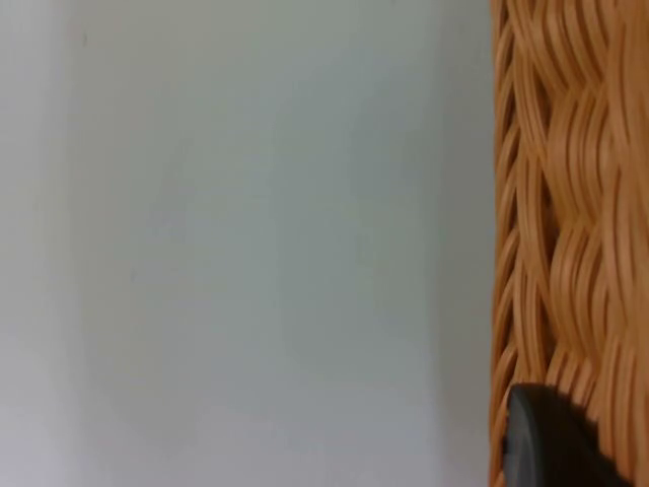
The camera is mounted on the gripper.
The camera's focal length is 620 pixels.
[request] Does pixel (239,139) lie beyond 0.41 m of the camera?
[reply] Nope
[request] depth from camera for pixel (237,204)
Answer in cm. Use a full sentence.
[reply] Measured from the camera, pixel (237,204) is 29.0 cm away.
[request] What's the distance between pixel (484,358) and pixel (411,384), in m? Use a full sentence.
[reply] The segment joining pixel (484,358) and pixel (411,384) has a length of 0.044 m.
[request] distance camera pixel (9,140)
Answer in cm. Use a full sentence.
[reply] Pixel (9,140) has a depth from the camera of 26.1 cm.
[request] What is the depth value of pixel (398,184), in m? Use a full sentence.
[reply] The estimated depth of pixel (398,184) from the camera is 0.319 m.
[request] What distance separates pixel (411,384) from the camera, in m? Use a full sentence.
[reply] From the lens, pixel (411,384) is about 0.309 m away.
